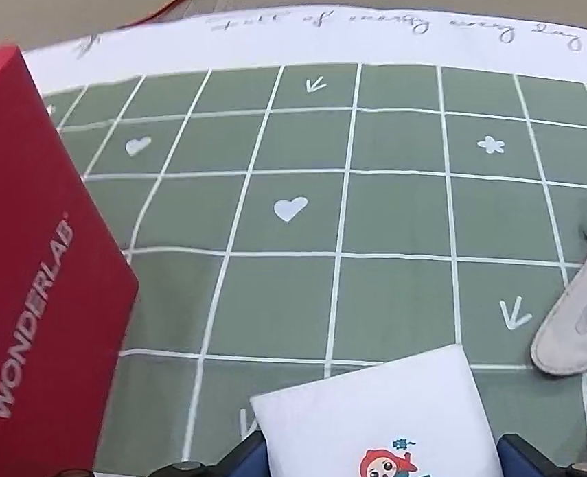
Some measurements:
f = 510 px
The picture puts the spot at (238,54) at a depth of 32.6 cm.
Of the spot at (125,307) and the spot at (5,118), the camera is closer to the spot at (5,118).
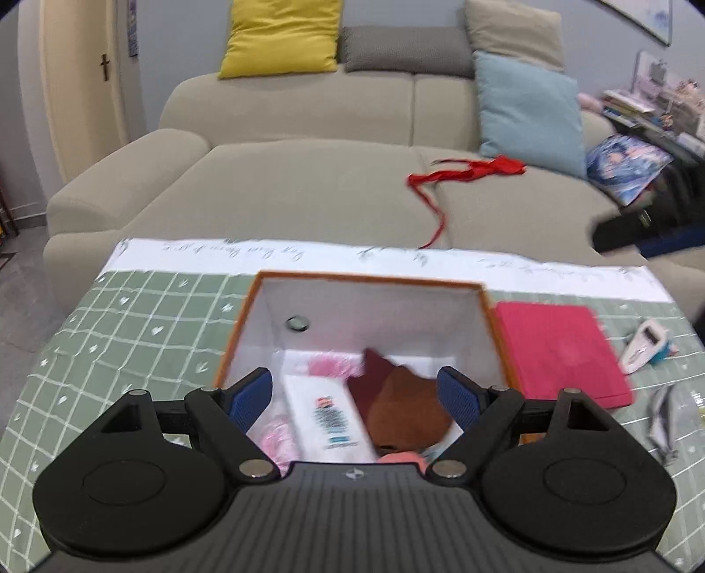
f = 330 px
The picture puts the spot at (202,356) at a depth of 35.8 cm.
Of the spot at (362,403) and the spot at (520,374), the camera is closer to the spot at (520,374).
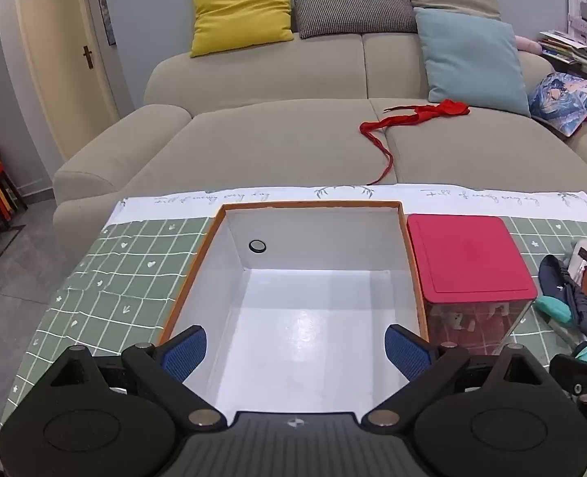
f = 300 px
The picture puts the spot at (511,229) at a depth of 43.7 cm.
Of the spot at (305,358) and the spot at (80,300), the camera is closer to the spot at (305,358).
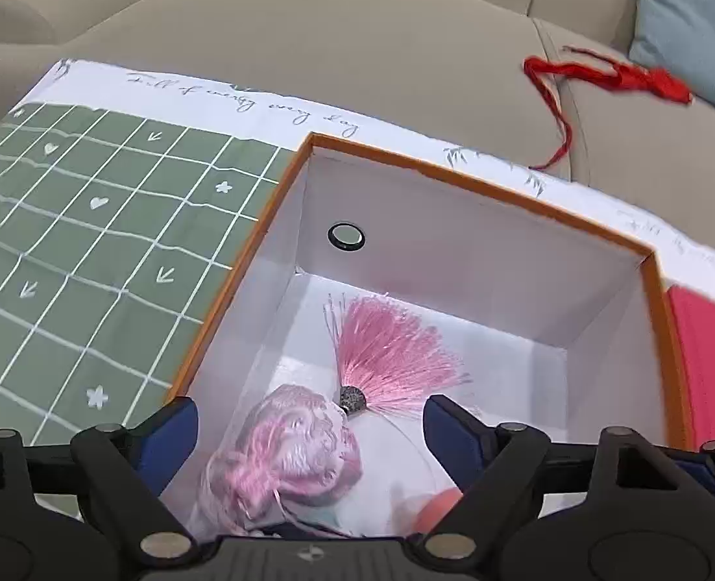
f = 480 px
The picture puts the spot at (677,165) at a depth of 58.0 cm.
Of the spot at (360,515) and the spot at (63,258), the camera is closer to the spot at (360,515).
